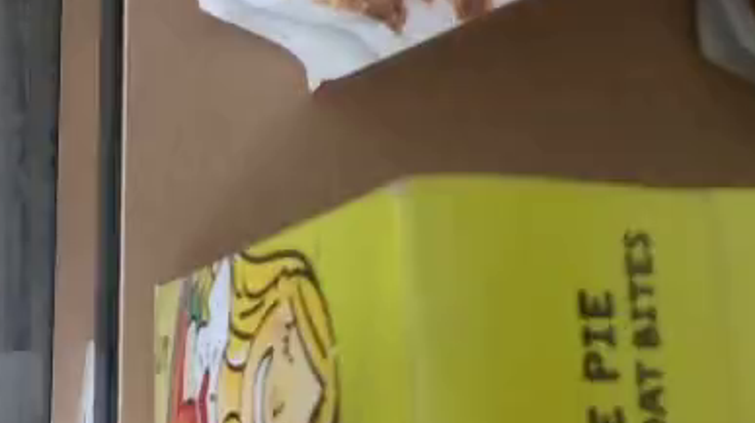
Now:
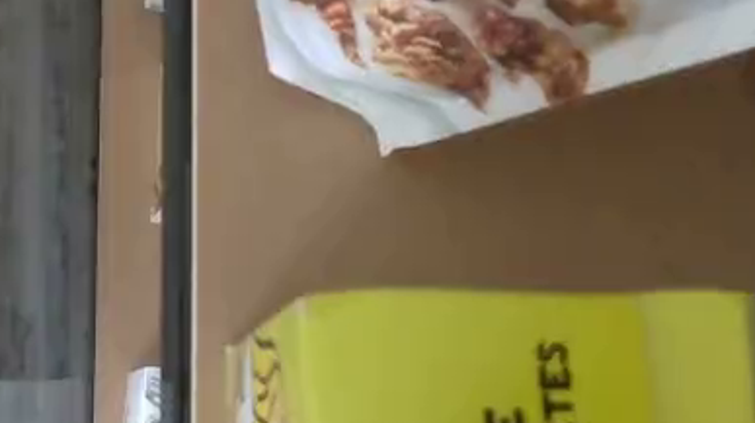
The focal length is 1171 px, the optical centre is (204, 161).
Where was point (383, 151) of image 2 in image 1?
[311, 86]
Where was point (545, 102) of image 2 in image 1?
[457, 20]
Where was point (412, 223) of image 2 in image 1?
[340, 156]
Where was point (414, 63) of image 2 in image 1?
out of view
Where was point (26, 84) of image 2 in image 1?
out of view
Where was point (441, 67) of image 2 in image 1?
out of view
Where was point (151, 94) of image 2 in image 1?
hidden
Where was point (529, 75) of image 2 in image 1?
out of view
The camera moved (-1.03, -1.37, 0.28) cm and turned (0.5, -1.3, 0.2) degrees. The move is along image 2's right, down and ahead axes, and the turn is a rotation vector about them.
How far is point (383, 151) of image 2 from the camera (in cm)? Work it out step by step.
Same point in image 1: (311, 86)
Lens distortion: small
Corrected for the turn = (311, 86) rotated by (-0.5, 1.3, -0.2) degrees = (338, 96)
Disparity in y = 96 - 151 = -55 px
Pixels from centre = 96 - 161 = -65 px
Depth = (focal length * move down - pixels from centre * move ahead) / disparity = (1171 * (-1.37) - (-65) * 0.28) / (-55) = (-1604.27 - (-18.2)) / (-55) = -1586.07 / (-55) = 28.8 cm
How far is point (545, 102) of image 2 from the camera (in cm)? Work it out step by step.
Same point in image 1: (457, 20)
Lens distortion: small
Corrected for the turn = (457, 20) rotated by (-0.5, 1.3, -0.2) degrees = (484, 29)
Disparity in y = 29 - 102 = -73 px
Pixels from centre = 29 - 161 = -132 px
Depth = (focal length * move down - pixels from centre * move ahead) / disparity = (1171 * (-1.37) - (-132) * 0.28) / (-73) = (-1604.27 - (-36.96)) / (-73) = -1567.31 / (-73) = 21.5 cm
